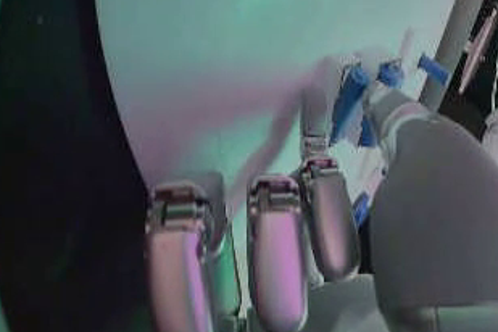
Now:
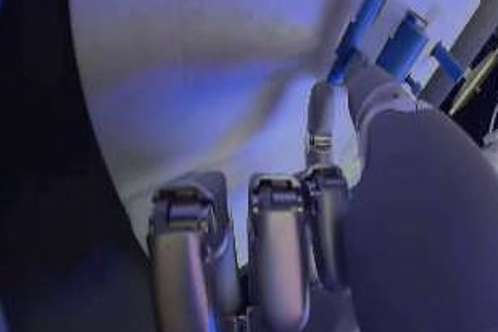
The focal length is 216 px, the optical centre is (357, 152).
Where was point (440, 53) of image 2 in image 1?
[426, 63]
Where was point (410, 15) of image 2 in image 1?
[381, 66]
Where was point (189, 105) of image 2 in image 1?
[232, 203]
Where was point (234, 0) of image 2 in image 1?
[247, 130]
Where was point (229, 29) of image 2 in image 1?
[248, 148]
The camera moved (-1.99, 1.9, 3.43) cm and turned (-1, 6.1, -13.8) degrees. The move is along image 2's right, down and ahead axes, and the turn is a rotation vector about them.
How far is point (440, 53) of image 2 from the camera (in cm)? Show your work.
Same point in image 1: (426, 63)
Lens distortion: too large to triangulate
Estimated depth ≈ 23.1 cm
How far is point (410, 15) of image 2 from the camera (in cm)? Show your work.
Same point in image 1: (381, 66)
Lens distortion: too large to triangulate
Estimated depth ≈ 12.7 cm
